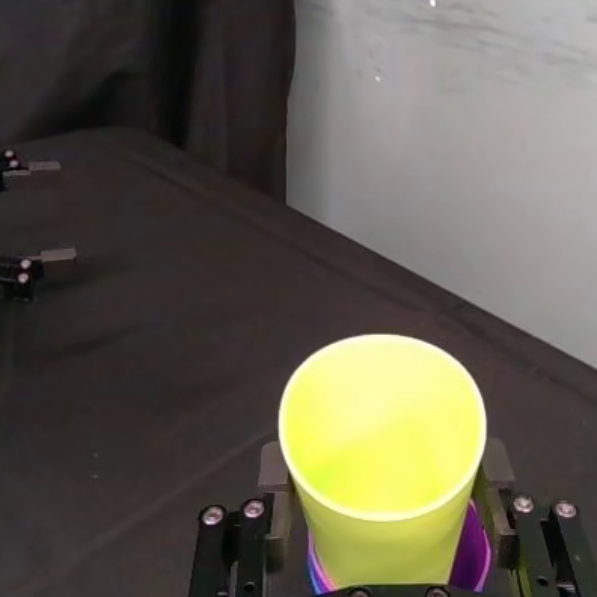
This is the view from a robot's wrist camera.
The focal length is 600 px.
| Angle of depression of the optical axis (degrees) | 35 |
